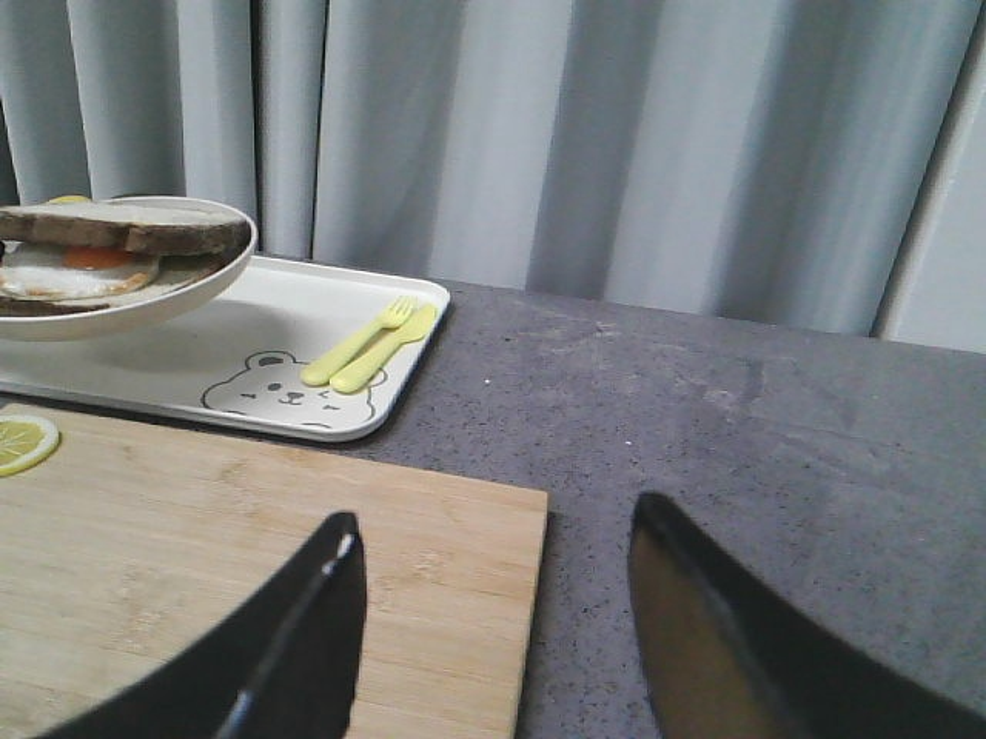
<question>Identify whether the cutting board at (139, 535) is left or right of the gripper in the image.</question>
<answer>To grasp the cutting board at (139, 535), the jaws have to slide left.</answer>
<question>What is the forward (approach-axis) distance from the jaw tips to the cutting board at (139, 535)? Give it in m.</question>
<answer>The remaining forward travel before the fingers are even with the cutting board at (139, 535) is 0.214 meters.</answer>
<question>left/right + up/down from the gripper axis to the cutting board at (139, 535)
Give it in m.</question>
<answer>To center the cutting board at (139, 535) on the tool axis, the gripper moves 0.172 meters left and 0.140 meters down.</answer>
